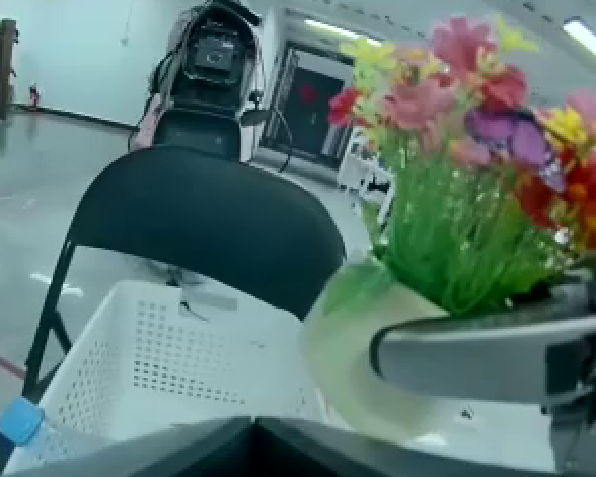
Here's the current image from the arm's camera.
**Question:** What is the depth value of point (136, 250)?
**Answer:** ~423 millimetres

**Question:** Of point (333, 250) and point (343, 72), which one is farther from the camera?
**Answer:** point (343, 72)

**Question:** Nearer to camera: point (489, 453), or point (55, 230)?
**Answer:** point (489, 453)

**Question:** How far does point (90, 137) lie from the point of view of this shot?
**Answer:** ~3374 millimetres

